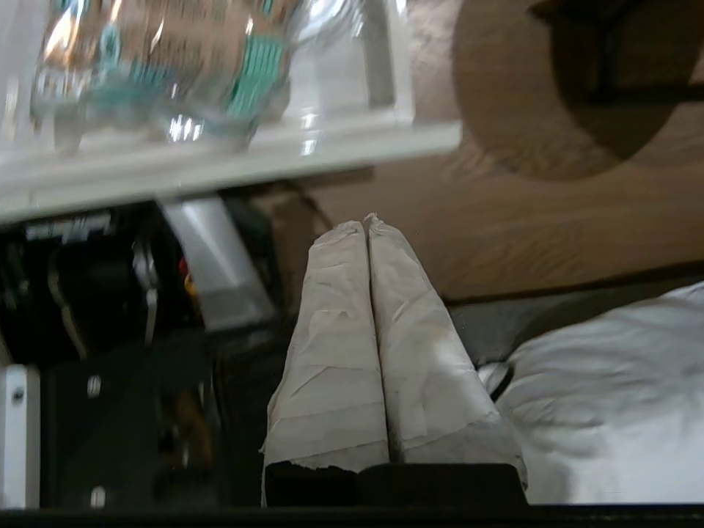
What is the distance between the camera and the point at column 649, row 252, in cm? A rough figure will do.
Approx. 107 centimeters
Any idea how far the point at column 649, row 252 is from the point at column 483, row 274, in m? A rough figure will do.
Approx. 0.37 meters
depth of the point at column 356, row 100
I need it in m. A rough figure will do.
Approx. 0.38 meters
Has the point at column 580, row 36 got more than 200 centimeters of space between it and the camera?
Nope
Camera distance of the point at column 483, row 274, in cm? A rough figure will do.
Approx. 102 centimeters
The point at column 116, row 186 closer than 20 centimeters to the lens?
Nope
